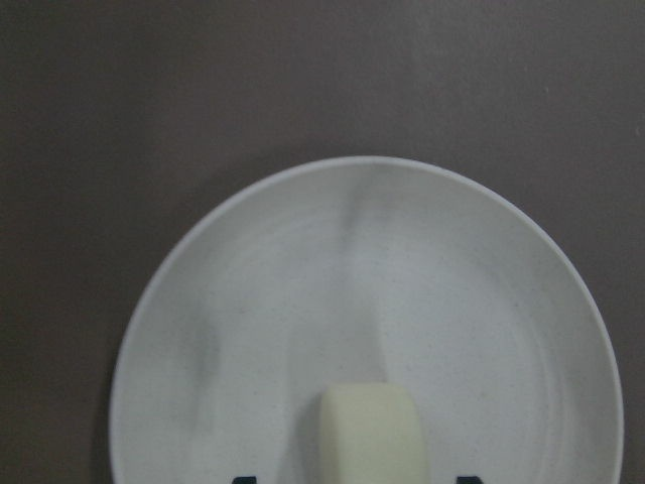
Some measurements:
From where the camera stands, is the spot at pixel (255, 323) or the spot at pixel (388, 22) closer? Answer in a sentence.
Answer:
It looks like the spot at pixel (255, 323) is nearer.
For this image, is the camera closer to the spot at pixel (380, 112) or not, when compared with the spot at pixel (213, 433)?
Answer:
No
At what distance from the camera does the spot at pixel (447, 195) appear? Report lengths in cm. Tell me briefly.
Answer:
22.7 cm, roughly.
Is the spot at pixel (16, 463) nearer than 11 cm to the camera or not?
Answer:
No
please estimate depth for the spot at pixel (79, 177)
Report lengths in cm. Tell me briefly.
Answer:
Looks like 22.1 cm.
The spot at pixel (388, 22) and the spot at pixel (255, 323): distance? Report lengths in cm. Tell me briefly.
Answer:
Around 17.1 cm, point to point.
